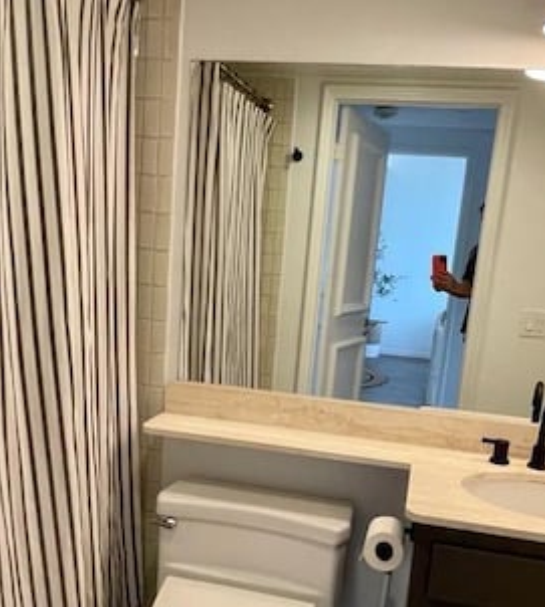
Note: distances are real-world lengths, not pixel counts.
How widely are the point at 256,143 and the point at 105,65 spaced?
518mm

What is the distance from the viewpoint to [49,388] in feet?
5.55

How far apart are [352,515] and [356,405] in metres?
0.33

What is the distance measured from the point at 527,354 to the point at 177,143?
3.98 feet

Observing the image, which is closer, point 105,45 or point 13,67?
point 13,67

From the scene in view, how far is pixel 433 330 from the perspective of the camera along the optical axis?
2.07m

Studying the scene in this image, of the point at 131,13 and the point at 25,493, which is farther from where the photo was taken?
the point at 131,13

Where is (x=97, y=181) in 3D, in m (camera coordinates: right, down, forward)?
(-0.46, -0.31, 1.88)

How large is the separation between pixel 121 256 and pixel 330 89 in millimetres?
785

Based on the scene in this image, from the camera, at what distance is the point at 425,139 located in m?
2.06

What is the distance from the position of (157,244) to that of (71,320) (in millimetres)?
514

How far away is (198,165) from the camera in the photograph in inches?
86.4

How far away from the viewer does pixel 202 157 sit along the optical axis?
2195mm

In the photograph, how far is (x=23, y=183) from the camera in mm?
1615

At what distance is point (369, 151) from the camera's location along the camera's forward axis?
6.92 feet

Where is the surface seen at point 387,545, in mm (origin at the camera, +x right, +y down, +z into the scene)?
(305, 648, 1758)

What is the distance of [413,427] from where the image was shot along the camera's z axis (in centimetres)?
203

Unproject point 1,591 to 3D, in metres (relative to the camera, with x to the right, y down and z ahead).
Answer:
(-0.62, 0.67, 1.52)

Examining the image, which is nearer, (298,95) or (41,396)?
(41,396)

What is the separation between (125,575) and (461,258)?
1.43 meters

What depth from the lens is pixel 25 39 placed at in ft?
5.24
